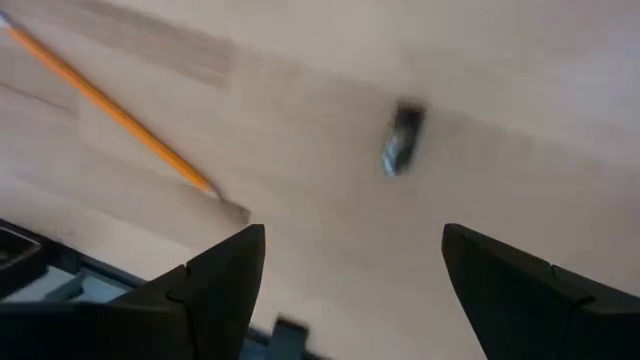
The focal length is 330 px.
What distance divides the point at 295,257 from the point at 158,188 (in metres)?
0.10

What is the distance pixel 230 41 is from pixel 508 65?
0.14m

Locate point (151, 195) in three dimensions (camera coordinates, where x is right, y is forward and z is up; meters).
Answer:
(-0.116, 0.218, -0.010)

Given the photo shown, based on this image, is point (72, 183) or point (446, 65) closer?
point (446, 65)

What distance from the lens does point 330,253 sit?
0.678 ft

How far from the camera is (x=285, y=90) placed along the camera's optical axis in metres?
0.18

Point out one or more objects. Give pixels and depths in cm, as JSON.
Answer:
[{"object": "pencil", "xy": [110, 105], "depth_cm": 19.9}]

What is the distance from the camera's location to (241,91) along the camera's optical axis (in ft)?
0.60

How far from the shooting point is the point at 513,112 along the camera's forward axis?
16.1cm

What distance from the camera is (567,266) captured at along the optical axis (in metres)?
0.18

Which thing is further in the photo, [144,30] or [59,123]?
[59,123]

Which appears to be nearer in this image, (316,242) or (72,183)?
(316,242)

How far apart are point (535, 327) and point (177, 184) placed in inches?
8.02

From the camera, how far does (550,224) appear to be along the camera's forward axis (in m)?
0.17

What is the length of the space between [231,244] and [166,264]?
180mm

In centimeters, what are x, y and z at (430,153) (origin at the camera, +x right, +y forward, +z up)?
(6.0, 17.5, 1.5)

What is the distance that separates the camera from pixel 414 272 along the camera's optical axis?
199mm

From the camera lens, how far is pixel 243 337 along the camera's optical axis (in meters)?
0.09
